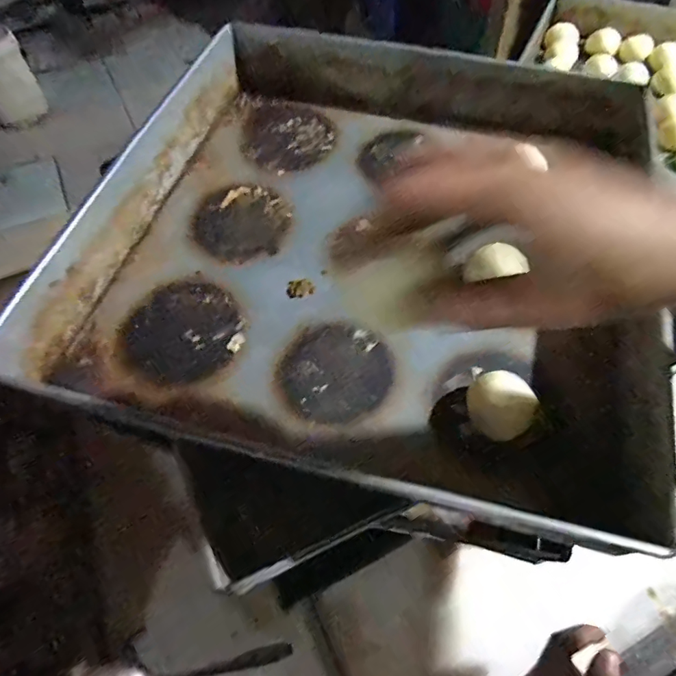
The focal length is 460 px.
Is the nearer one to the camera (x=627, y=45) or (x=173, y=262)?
(x=173, y=262)

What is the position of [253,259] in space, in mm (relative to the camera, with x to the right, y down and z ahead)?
(-71, -66, 390)

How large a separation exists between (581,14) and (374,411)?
2.783 ft

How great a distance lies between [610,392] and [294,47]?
0.435m

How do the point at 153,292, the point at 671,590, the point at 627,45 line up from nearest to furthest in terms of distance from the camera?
the point at 153,292 < the point at 671,590 < the point at 627,45

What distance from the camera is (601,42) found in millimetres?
727

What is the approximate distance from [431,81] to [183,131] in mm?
249

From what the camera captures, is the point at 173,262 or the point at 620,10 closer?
the point at 173,262

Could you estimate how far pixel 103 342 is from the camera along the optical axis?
355 millimetres

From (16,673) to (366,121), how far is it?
0.600m

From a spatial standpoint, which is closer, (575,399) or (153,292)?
(575,399)

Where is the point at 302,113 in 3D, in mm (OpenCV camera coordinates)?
(-37, -239, 487)

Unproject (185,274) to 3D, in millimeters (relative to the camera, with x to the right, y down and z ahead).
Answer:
(-125, -52, 385)

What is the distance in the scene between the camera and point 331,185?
0.427 meters

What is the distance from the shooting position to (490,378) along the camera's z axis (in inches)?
11.80

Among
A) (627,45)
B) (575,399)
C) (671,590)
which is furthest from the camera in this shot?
(627,45)

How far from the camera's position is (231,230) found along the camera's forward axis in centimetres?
40.5

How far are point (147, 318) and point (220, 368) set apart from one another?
76 mm

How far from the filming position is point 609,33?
2.343 ft

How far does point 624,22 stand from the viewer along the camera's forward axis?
744 millimetres

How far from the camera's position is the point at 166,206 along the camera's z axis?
16.67 inches

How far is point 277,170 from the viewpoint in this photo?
0.445m

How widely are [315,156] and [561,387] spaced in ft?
1.012
